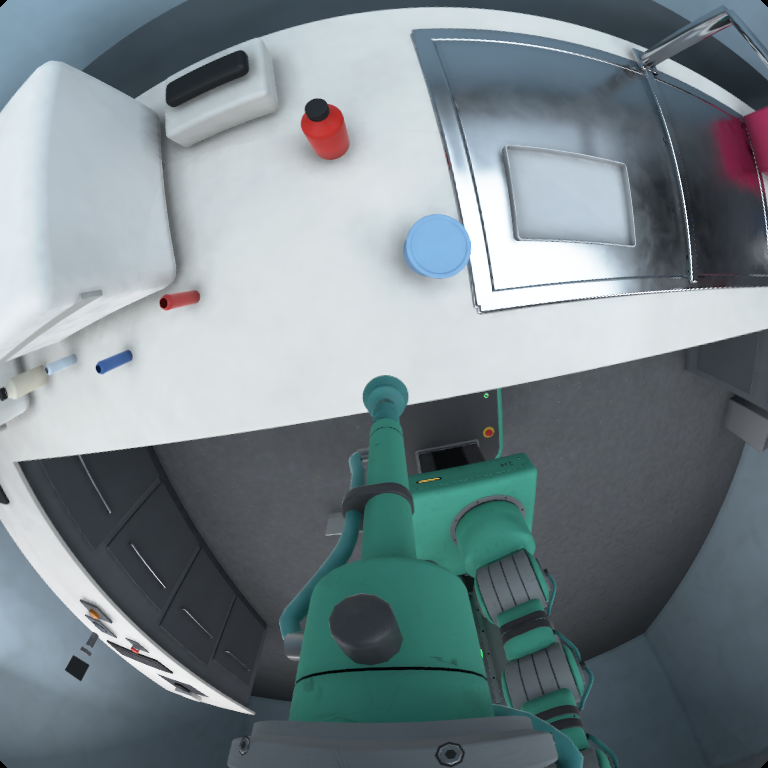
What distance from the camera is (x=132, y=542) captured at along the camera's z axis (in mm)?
1226

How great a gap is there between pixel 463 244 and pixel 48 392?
1019 millimetres

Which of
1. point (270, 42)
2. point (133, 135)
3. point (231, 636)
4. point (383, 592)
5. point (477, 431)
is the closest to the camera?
point (383, 592)

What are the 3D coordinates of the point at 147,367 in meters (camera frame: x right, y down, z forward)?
(-0.457, -0.032, 0.511)

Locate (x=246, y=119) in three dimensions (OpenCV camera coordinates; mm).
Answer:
(-219, -421, 361)

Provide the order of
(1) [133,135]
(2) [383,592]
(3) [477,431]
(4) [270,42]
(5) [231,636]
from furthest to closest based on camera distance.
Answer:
1. (5) [231,636]
2. (3) [477,431]
3. (4) [270,42]
4. (1) [133,135]
5. (2) [383,592]

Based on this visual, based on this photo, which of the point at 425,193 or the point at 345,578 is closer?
the point at 345,578

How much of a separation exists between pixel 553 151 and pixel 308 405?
59.5 centimetres

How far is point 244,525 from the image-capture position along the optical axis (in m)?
1.797

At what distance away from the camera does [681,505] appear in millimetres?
1870

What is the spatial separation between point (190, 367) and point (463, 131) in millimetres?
608

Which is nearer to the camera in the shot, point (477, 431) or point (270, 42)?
point (270, 42)

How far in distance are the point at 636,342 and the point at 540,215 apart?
0.316m

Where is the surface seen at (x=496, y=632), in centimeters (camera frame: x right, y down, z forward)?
(24.3, 53.6, 52.6)

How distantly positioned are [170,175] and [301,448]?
1.390m

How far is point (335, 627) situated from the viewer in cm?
4.3

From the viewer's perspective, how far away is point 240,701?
4.652 ft

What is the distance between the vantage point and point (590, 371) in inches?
57.76

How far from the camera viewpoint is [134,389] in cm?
52.6

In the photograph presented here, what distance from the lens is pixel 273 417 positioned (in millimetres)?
543

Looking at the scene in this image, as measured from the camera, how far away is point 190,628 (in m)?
1.371

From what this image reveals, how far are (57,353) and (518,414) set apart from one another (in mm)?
1819

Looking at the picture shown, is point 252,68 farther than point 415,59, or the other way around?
point 415,59
